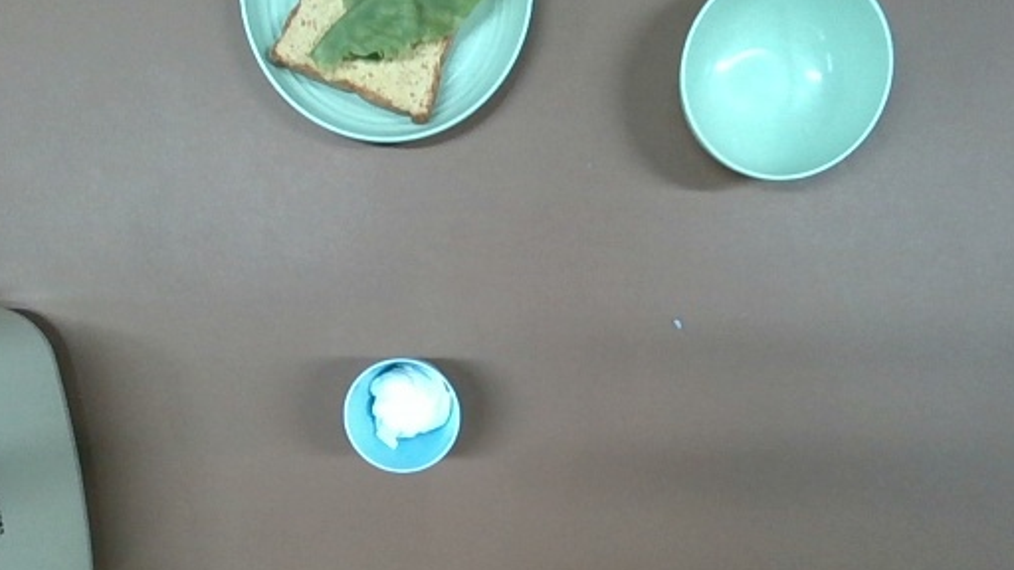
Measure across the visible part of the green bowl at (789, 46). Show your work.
True span: about 13.1 cm
Edge pixels: (682, 69), (892, 69)
Apparent span = 892 - 682 = 210 px
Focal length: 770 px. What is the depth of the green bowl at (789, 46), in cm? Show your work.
Depth = focal length * true span / apparent span = 770 * 13.1 / 210 = 48.0 cm
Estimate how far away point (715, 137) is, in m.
0.520
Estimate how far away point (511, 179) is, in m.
0.555
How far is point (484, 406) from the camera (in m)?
0.588
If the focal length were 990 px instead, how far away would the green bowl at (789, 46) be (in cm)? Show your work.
Depth = focal length * true span / apparent span = 990 * 13.1 / 210 = 61.8 cm
